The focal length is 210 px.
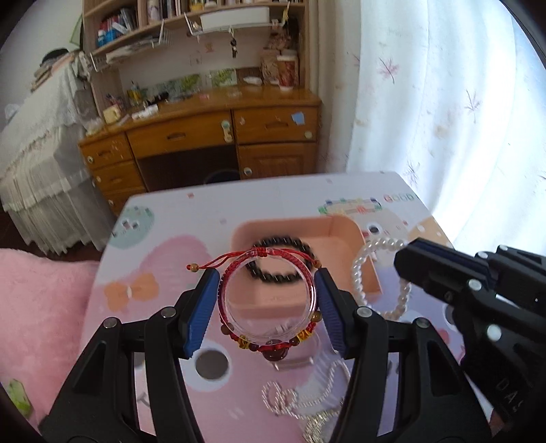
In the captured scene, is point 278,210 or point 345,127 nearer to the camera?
point 278,210

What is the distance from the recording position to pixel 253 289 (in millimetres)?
268

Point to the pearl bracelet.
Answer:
(368, 269)

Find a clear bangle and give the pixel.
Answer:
(268, 296)

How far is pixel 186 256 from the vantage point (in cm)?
31.4

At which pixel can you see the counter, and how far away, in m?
(273, 197), 0.408 m

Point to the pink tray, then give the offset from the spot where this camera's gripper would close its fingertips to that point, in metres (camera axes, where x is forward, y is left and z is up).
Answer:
(341, 228), offset (0.176, -0.113, 0.012)

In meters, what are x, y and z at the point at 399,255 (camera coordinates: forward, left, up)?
(0.094, -0.070, -0.022)

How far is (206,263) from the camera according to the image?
0.30 meters

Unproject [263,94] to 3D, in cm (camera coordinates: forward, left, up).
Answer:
(82.0, 1.8, 52.9)

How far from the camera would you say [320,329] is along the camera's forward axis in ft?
0.74

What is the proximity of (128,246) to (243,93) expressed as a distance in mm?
834

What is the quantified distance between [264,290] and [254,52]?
1265mm

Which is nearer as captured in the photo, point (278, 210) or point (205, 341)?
point (205, 341)

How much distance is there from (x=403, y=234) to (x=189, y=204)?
0.42 meters

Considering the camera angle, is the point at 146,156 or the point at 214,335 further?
the point at 146,156

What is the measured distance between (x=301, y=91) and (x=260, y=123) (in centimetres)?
29.0

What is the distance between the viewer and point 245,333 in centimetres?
11.0

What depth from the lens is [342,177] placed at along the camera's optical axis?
0.45 metres

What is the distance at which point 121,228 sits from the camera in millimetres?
364

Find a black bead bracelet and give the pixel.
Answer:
(279, 243)

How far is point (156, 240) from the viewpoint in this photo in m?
0.34
